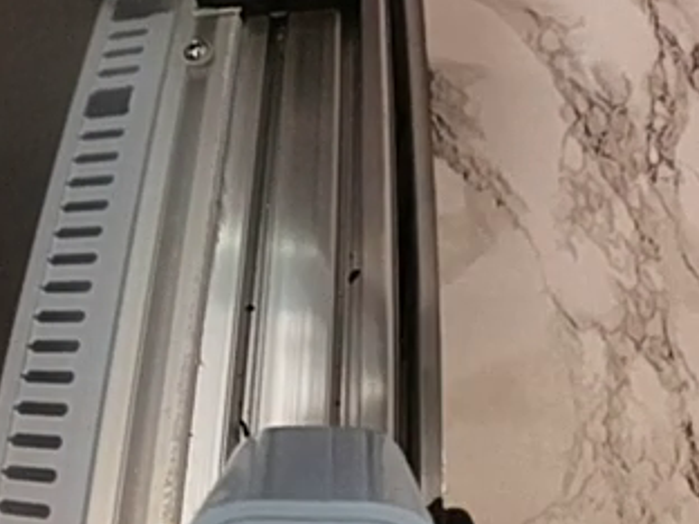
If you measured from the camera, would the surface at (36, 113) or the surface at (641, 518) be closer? The surface at (641, 518)
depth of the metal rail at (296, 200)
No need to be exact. 259 millimeters
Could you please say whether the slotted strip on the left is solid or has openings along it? It has a row of dark, slot-like openings along it.
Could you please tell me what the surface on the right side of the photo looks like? It is a pale, pinkish-beige surface with brown, marble-like veins.
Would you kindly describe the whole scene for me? Long silvery metal rails or channels run up the photo, with a light grey slotted strip along their left side. A pale surface with a veined pattern lies to the right, and a dark area is at the upper left. A grey, rounded part pokes in at the bottom edge, probably belonging to the gripper.
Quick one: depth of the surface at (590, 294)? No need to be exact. 230 millimeters
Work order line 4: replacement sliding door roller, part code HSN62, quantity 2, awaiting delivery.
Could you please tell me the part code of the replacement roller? HSN62
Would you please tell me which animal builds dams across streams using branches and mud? The beaver
